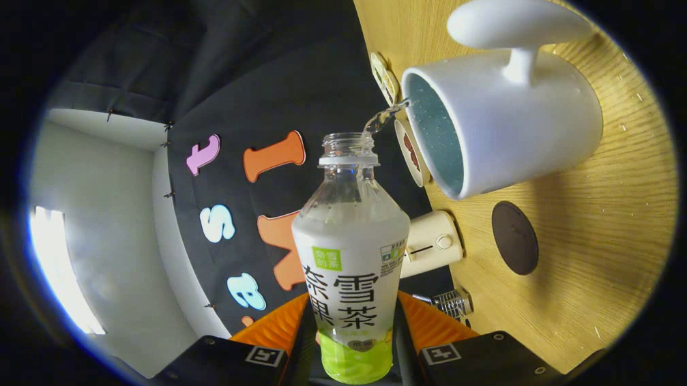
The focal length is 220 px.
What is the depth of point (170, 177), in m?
1.046
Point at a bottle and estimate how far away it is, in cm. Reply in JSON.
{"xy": [350, 226], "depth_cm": 8.9}
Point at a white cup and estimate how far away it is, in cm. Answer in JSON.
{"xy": [504, 106], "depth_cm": 6.8}
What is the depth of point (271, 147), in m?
0.807
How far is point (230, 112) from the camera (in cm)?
88.3
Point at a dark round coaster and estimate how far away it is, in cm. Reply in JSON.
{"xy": [510, 225], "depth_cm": 19.9}
